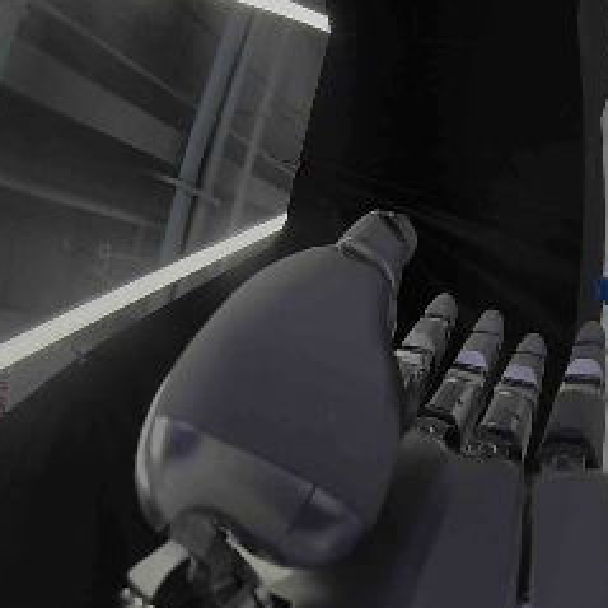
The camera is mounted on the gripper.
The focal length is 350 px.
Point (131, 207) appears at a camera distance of 7 ft.
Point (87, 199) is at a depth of 7 ft.
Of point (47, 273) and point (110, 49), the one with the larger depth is point (47, 273).
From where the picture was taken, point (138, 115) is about 7 ft away.
